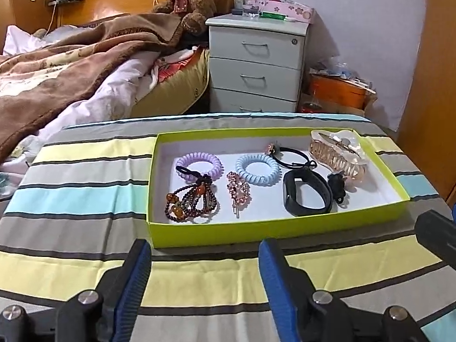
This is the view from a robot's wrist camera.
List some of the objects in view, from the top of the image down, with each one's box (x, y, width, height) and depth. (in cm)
gray drawer cabinet: [207, 15, 101, 97]; 100.0 cm
green shallow box: [146, 128, 264, 120]; 27.9 cm
black fitness band: [265, 143, 52, 26]; 33.6 cm
purple spiral hair tie: [177, 152, 46, 31]; 30.6 cm
blue spiral hair tie: [235, 153, 46, 33]; 32.5 cm
brown beaded bracelet: [165, 166, 53, 56]; 26.9 cm

